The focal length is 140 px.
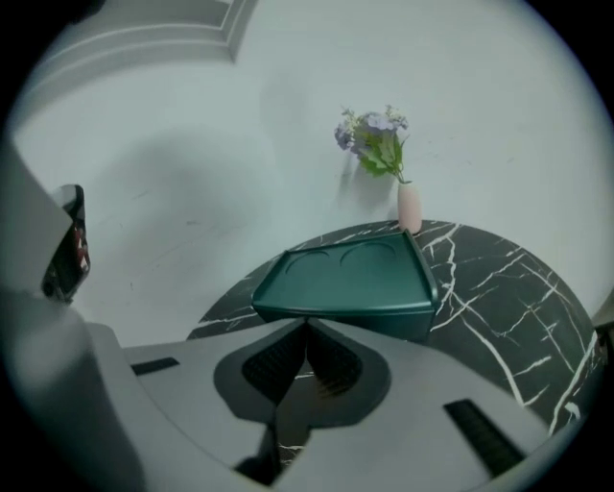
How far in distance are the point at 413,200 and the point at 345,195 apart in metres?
0.236

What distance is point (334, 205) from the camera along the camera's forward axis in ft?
1.723

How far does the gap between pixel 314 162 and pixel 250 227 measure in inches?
12.73

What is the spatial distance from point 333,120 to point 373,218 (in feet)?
1.111

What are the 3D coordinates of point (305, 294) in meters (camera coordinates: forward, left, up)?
(0.192, 0.003, -0.067)

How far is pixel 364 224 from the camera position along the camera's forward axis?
49.2 centimetres

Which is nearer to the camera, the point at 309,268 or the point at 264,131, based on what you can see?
the point at 309,268

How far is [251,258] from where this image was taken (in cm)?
50.6

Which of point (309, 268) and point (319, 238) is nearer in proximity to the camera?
point (309, 268)

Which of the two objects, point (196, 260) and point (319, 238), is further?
point (319, 238)

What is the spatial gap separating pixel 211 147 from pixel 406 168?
0.596 meters

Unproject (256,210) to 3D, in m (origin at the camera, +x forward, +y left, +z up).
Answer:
(0.518, 0.192, 0.128)

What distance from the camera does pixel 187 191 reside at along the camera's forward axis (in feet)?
1.107

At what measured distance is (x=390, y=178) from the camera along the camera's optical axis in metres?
0.366

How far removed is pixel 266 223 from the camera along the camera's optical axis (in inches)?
21.77

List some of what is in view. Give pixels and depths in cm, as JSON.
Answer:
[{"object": "box", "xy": [351, 279], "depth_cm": 18.4}]

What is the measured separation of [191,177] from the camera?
1.119 ft

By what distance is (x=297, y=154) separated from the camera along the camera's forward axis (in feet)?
1.594
